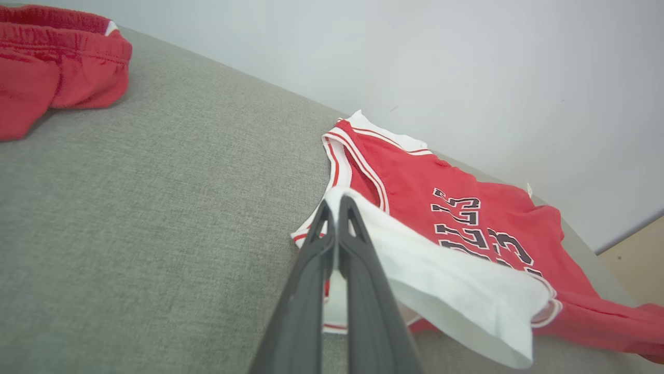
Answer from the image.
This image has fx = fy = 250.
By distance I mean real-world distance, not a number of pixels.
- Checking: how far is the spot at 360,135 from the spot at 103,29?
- Estimated: 28.4 cm.
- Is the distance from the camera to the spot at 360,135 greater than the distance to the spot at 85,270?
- Yes
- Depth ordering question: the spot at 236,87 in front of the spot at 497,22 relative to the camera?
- Yes
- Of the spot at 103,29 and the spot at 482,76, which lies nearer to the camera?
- The spot at 103,29 sits closer.
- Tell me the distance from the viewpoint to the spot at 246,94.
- 30.1 cm from the camera.
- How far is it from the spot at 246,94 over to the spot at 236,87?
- About 1.9 cm.
